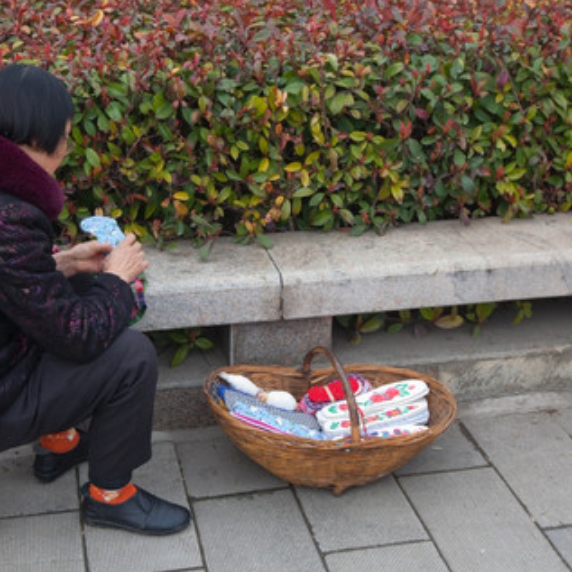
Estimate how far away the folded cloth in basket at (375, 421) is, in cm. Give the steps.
Edges: (325, 436), (428, 411)
Physical span ≈ 36.2 cm
Span in pixels = √((428 - 325)² + (436 - 411)²) = 106 px
Focal length ≈ 970 px
Distance = focal length × physical span / span in pixels = 970 × 36.2 / 106 = 331.3 cm
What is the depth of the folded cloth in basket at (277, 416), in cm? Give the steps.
Edges: (221, 401), (325, 435)
Physical span ≈ 37.1 cm
Span in pixels = √((325 - 221)² + (435 - 401)²) = 109 px
Distance = focal length × physical span / span in pixels = 970 × 37.1 / 109 = 330.2 cm
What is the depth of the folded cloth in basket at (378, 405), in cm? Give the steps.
Edges: (317, 419), (427, 384)
Physical span ≈ 40.6 cm
Span in pixels = √((427 - 317)² + (419 - 384)²) = 115 px
Distance = focal length × physical span / span in pixels = 970 × 40.6 / 115 = 342.5 cm
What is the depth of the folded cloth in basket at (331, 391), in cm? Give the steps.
Edges: (299, 409), (369, 381)
Physical span ≈ 27.0 cm
Span in pixels = √((369 - 299)² + (409 - 381)²) = 75 px
Distance = focal length × physical span / span in pixels = 970 × 27.0 / 75 = 349.2 cm
